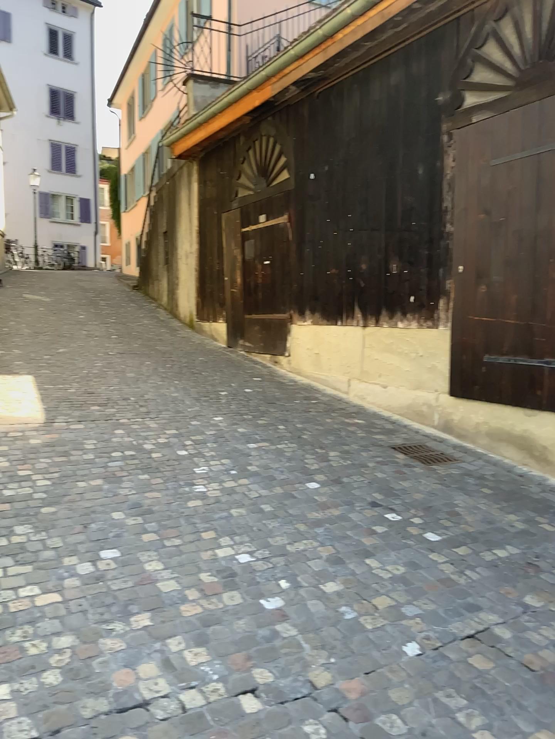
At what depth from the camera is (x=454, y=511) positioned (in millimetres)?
3967

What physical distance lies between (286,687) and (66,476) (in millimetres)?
2310

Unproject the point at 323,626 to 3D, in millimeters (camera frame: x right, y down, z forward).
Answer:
(192, 1108, 2629)

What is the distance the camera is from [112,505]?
3.65 metres

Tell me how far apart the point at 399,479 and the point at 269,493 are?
104 centimetres

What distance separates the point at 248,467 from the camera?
4453mm

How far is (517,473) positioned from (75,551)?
132 inches

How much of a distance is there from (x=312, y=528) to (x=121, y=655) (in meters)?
1.47

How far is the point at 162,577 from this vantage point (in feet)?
9.59

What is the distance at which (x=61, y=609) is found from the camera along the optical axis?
8.59 ft

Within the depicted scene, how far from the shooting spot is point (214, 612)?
268cm

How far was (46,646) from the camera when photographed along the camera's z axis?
2373 mm

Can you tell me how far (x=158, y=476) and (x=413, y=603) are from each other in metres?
1.96

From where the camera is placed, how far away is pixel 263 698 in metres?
2.18

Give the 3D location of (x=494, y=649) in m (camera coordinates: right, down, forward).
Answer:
(0.90, 1.17, 2.56)

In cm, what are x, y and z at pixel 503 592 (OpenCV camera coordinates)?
(110, 110, 302)

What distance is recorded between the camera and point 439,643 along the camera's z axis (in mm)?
2570
